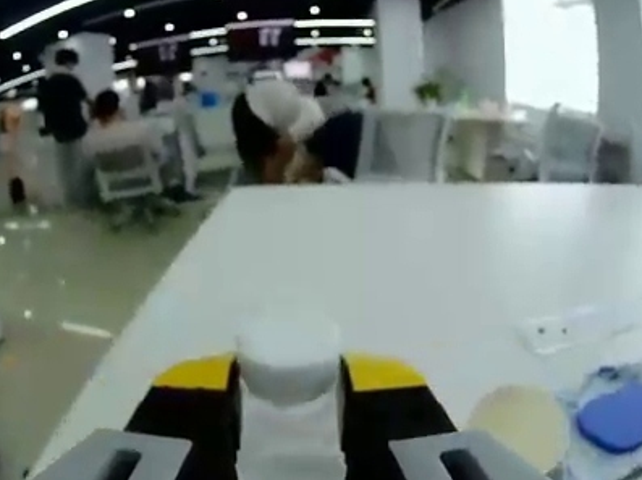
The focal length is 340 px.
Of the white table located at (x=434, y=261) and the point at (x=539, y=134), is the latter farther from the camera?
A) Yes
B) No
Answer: A
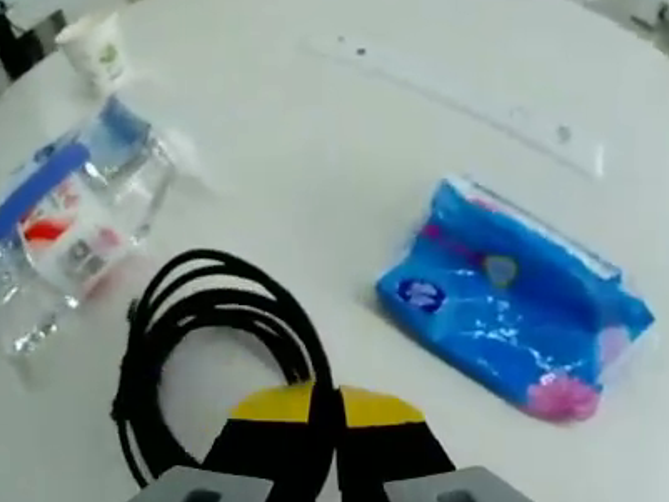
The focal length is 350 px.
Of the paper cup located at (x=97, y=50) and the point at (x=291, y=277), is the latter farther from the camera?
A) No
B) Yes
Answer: A
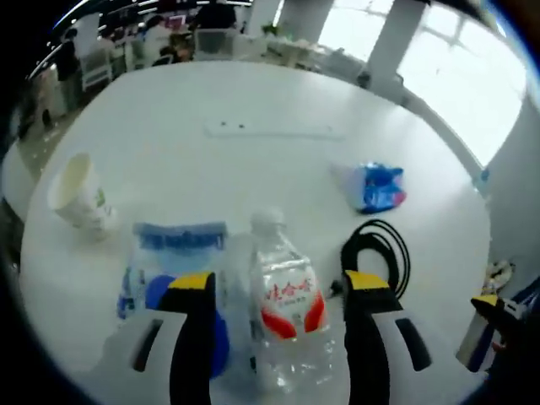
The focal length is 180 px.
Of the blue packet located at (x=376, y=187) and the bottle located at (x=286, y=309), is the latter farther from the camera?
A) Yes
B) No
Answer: B
